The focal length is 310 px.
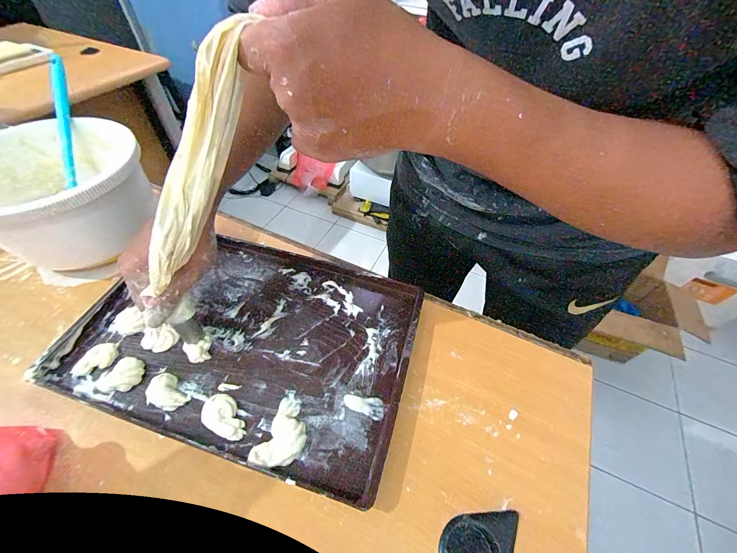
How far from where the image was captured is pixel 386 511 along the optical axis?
0.893 feet

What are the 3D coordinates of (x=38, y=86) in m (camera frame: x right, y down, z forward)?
(-0.838, -0.482, 0.786)

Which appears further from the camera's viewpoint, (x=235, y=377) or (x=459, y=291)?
(x=459, y=291)

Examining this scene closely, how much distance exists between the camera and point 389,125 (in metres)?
0.187

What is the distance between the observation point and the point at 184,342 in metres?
0.354

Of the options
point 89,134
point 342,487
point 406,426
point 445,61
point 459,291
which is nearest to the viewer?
point 445,61

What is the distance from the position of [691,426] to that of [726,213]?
135.3 cm

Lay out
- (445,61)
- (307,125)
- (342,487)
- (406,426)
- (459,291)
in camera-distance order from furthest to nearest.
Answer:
(459,291) → (406,426) → (342,487) → (307,125) → (445,61)

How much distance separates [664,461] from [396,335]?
4.220 ft

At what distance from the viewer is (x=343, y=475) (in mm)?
284

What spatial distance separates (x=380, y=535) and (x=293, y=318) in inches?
9.04

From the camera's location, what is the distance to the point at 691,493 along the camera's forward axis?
3.124 ft

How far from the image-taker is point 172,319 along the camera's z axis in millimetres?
320

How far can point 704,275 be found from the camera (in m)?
1.108

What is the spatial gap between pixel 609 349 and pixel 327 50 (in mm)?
1363

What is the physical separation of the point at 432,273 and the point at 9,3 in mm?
2032

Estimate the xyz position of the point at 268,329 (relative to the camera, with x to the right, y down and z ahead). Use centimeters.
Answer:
(-12.1, 6.4, 37.2)

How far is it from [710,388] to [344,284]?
1.519m

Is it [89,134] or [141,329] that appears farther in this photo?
[89,134]

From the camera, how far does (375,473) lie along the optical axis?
275 mm

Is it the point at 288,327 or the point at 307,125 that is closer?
the point at 307,125

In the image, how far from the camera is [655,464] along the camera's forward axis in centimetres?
105.1

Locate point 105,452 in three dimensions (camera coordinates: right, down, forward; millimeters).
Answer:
(-248, 166, 292)
